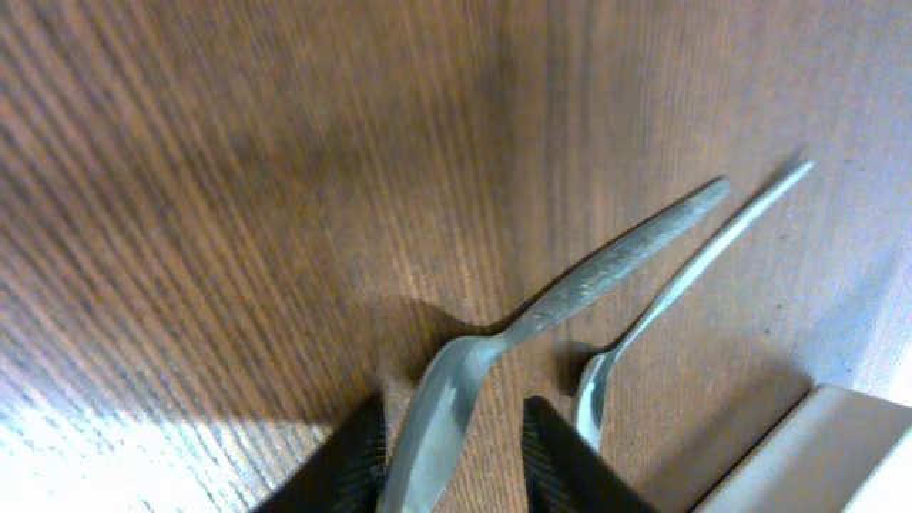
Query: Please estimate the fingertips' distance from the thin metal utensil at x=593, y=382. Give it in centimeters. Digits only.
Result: 5.3
